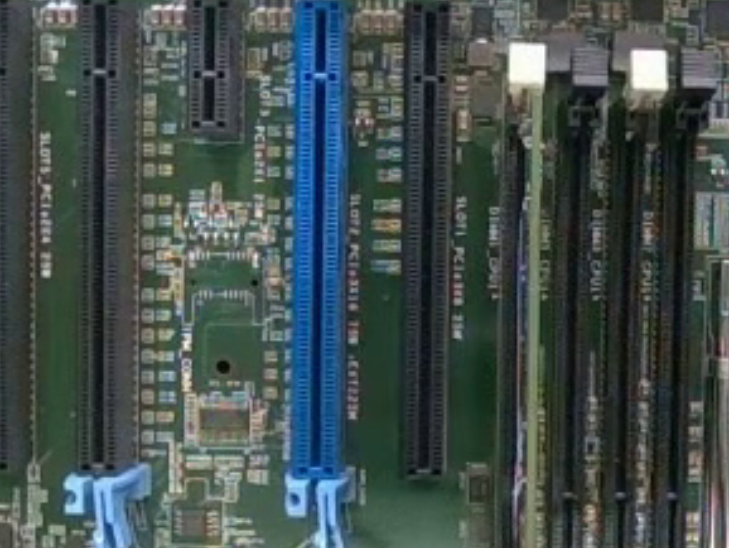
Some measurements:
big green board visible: Y
